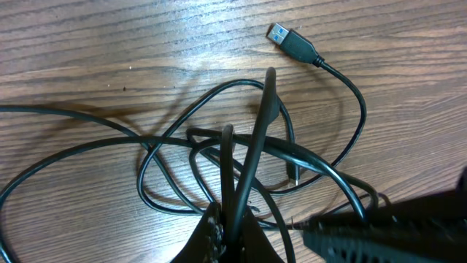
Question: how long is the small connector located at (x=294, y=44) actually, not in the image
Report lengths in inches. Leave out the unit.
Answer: 2.0

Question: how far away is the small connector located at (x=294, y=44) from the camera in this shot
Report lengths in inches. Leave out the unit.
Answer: 7.3

